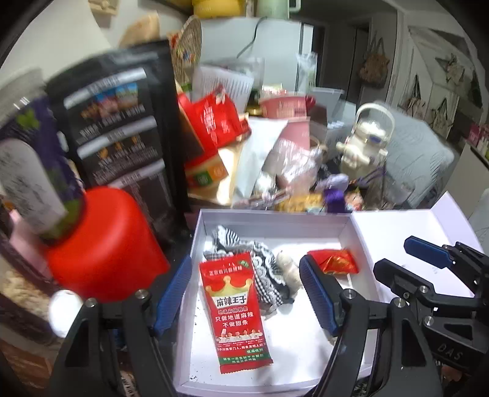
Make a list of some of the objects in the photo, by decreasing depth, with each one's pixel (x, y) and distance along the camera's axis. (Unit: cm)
1. red snack packet: [219, 115], 30.8 cm
2. red snack packet: [334, 262], 22.2 cm
3. red snack packet: [204, 167], 21.7 cm
4. black checkered cloth: [273, 291], 18.8 cm
5. small white figurine: [290, 270], 18.7 cm
6. red snack bag: [231, 296], 18.1 cm
7. black pouch bag: [116, 112], 13.1 cm
8. red plastic lid: [113, 253], 9.8 cm

